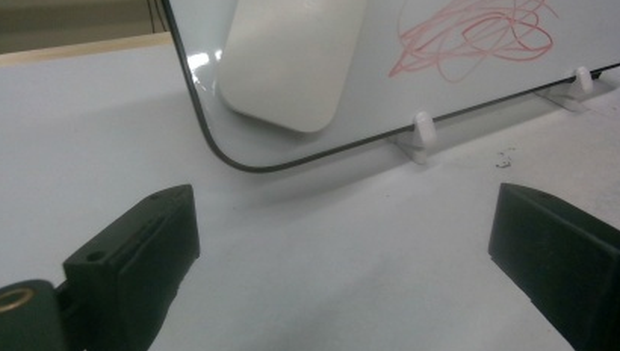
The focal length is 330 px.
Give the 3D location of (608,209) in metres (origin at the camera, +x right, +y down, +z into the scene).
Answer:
(0.193, 0.022, 0.209)

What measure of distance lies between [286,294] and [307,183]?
0.251 ft

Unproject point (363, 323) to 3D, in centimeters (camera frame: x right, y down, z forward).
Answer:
(2.6, 7.0, 15.5)

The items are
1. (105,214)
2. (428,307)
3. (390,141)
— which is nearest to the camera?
(428,307)

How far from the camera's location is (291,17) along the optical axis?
16.5cm

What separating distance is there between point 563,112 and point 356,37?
23.4 cm

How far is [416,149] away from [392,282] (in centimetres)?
9.6

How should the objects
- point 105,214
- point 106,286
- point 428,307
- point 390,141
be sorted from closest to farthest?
point 106,286 → point 428,307 → point 105,214 → point 390,141

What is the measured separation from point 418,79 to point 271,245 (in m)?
0.144

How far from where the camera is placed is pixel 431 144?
21.8 cm

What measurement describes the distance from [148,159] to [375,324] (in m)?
0.183

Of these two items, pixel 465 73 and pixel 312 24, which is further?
pixel 465 73

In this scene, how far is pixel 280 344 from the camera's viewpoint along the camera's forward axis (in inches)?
5.80

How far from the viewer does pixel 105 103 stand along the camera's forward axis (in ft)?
0.912

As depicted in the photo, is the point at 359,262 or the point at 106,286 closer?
the point at 106,286

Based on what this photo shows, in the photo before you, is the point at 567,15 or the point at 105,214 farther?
the point at 567,15

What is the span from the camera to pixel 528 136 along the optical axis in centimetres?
26.5

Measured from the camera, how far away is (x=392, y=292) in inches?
6.56

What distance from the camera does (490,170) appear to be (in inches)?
9.18

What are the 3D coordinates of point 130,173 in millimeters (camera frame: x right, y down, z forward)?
(-121, -2, 221)

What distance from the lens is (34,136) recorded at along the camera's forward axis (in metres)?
0.244

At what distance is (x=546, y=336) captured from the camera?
0.153 meters

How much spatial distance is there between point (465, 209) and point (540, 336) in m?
0.077
